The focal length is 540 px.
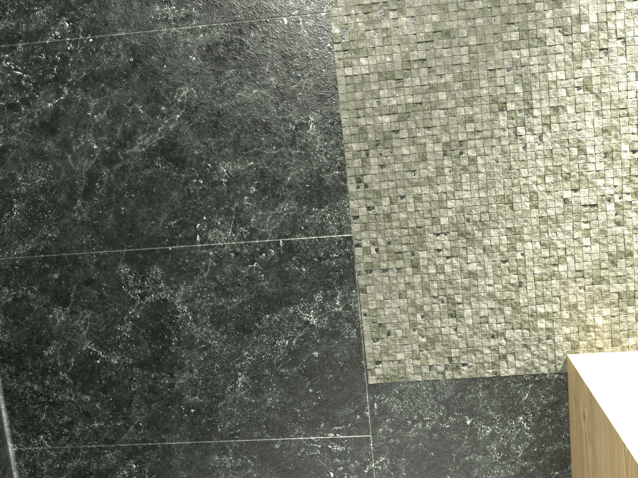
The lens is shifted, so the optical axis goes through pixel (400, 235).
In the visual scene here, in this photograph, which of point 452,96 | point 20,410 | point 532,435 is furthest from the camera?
point 20,410

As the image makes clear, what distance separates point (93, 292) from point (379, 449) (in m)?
0.88

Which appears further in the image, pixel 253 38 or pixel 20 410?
pixel 20 410

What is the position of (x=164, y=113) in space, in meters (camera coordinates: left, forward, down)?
(0.60, 1.39, -0.31)

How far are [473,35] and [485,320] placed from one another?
71 centimetres

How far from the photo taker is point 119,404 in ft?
4.96

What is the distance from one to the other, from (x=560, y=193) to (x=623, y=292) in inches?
11.7

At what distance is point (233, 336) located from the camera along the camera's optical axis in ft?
4.79

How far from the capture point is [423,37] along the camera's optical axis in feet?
4.32

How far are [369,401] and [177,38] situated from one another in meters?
1.06

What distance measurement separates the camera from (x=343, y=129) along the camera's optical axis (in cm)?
136

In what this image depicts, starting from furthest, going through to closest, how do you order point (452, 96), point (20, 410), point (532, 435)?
point (20, 410)
point (532, 435)
point (452, 96)

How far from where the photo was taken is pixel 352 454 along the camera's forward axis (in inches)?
58.3

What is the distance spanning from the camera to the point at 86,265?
4.80ft

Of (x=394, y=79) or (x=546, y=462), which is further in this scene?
(x=546, y=462)

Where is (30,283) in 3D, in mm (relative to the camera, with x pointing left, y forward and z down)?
(1007, 1482, 132)

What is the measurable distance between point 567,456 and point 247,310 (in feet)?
3.05

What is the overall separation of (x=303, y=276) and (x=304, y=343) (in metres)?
0.18

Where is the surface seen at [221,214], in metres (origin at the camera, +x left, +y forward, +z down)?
(0.47, 1.42, -0.05)

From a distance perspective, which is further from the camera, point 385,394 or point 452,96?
point 385,394

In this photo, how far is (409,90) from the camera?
134 centimetres

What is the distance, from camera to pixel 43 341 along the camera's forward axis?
1503 millimetres

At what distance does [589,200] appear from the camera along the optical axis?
134 cm
